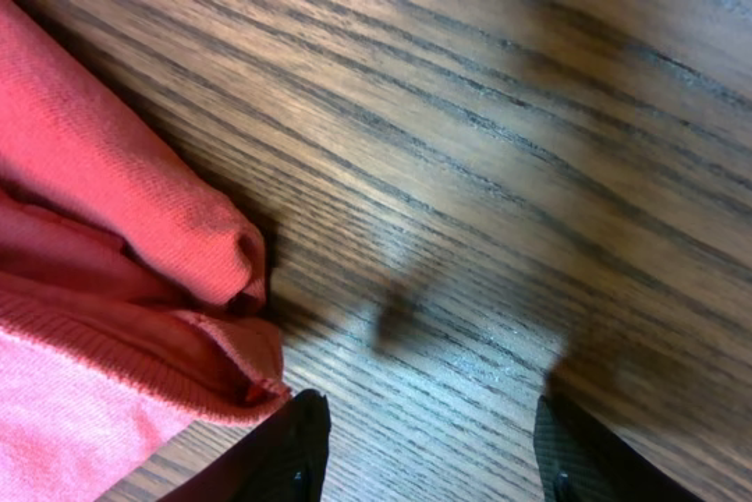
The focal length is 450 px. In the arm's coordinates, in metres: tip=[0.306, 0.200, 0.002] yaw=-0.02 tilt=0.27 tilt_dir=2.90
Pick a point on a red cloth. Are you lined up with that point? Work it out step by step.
Red cloth: pixel (130, 354)
Spot straight below the gripper: (442, 382)
Gap right in the picture: about -0.060 m
Gap up in the picture: about 0.012 m
Picture right, in the arm's axes = (cos(yaw), sin(yaw)) = (cos(-0.02), sin(-0.02)) = (1.000, -0.020)
Picture up, in the arm's axes = (-sin(yaw), cos(yaw)) = (0.020, 1.000)
Move = gap right * picture right + gap up * picture up = -0.060 * (1.000, -0.020) + 0.012 * (0.020, 1.000) = (-0.060, 0.013) m
Target = tip + move = (0.306, 0.200) + (-0.060, 0.013) = (0.246, 0.213) m
Length of the move = sqrt((-0.060)^2 + 0.013^2) = 0.061 m
Lined up (within 0.02 m)? 0.061 >= 0.02, so no
